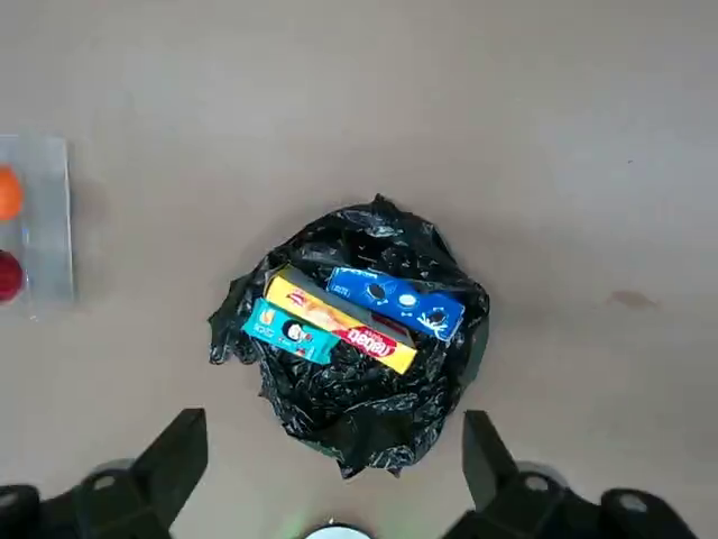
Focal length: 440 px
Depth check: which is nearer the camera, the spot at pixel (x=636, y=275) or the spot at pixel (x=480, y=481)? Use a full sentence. Looking at the spot at pixel (x=636, y=275) and the spot at pixel (x=480, y=481), what sits nearer the lens is the spot at pixel (x=480, y=481).
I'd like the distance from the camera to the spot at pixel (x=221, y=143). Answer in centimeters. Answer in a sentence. The distance from the camera to the spot at pixel (x=221, y=143) comes out to 57.2 cm.
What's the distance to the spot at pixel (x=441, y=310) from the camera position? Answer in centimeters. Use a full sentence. From where the picture was taken, the spot at pixel (x=441, y=310) is about 56.0 cm away.
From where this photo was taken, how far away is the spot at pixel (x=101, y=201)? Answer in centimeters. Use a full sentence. As far as I can tell, the spot at pixel (x=101, y=201) is 59.3 cm from the camera.
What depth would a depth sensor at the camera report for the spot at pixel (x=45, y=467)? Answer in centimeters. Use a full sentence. The distance between the lens and the spot at pixel (x=45, y=467) is 70.0 cm.
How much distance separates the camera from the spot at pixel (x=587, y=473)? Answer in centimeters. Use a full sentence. The range from the camera to the spot at pixel (x=587, y=473) is 68.7 cm.
